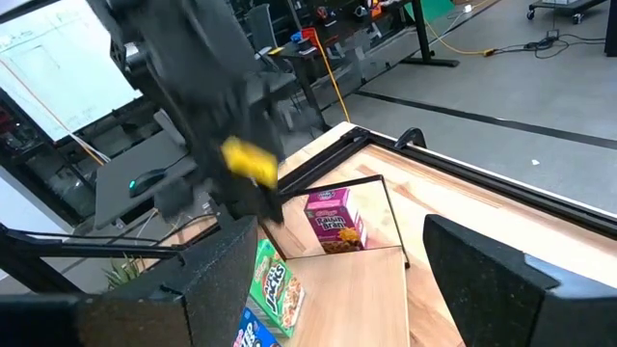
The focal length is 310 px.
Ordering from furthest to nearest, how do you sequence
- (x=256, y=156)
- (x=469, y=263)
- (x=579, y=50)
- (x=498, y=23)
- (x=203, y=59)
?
1. (x=498, y=23)
2. (x=579, y=50)
3. (x=256, y=156)
4. (x=203, y=59)
5. (x=469, y=263)

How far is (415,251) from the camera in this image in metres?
0.515

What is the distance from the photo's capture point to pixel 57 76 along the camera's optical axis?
3041 mm

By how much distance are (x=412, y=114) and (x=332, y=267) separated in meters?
2.652

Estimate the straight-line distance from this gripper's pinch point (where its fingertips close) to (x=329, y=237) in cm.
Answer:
43.2

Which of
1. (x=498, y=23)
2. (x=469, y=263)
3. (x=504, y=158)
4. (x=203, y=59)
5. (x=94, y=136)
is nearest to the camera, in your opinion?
(x=469, y=263)

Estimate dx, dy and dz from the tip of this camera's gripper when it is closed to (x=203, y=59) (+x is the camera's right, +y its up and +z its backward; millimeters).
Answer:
(-87, 97, -104)

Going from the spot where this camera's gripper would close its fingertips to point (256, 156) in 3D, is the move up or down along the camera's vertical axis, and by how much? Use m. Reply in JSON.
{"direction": "up", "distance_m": 0.033}

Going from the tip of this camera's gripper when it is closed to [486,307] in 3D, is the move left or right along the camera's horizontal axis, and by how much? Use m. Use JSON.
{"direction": "right", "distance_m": 0.030}

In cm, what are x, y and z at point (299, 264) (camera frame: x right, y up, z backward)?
(-2.7, -15.2, -52.4)

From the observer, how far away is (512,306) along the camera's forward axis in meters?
0.065

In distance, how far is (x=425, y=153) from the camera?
0.699 metres

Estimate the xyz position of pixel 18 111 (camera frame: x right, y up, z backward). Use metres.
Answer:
(-2.864, 0.602, -2.989)

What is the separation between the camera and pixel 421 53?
3740 millimetres

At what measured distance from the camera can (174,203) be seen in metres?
0.285

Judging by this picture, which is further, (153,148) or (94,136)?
(94,136)

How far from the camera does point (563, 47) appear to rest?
2.853m

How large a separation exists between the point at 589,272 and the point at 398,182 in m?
0.342

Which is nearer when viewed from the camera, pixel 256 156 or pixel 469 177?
pixel 256 156

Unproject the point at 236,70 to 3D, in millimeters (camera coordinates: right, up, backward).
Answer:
(-56, 73, -222)

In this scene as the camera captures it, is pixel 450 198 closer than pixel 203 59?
No

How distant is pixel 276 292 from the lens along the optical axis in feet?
1.335

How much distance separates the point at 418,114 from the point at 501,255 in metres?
2.976

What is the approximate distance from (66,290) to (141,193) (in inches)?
17.16

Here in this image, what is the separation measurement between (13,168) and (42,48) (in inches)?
50.09

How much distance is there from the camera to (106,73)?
321.0 cm

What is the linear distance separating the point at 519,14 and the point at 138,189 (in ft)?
15.464
